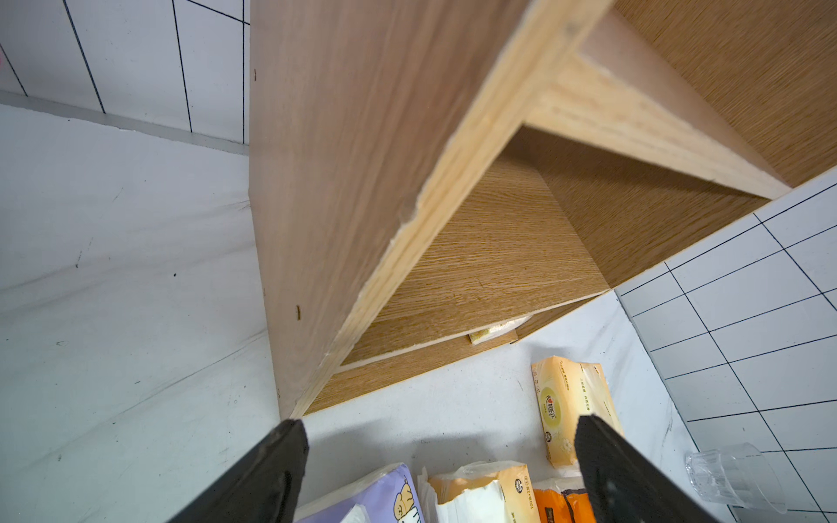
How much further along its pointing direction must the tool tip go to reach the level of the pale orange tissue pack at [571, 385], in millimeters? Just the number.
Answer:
215
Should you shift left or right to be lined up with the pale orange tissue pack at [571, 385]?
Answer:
right
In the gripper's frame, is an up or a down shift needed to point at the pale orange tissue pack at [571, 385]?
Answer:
down
